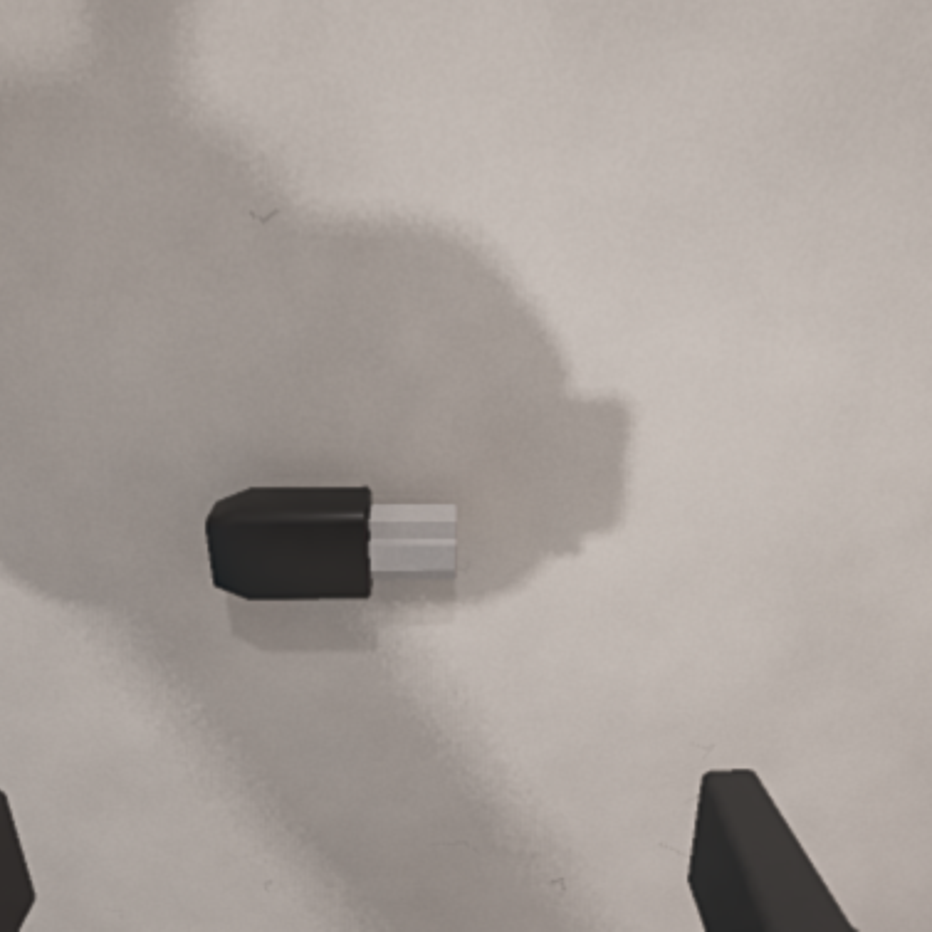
wrist frame vert delta from the gripper's centerline to the plug = 1.3 cm up
wrist frame vert delta from the gripper's centerline to the spot at (176, 498) = 1.5 cm up
side shift to align with the plug = 0.9 cm left
the spot at (176, 498) side relative to gripper (left/right) = Left
the spot at (275, 779) lateral position vs fingertips = 2.5 cm left
the plug ahead of fingertips along the gripper's axis = 4.9 cm
the spot at (275, 779) camera distance = 17.4 cm
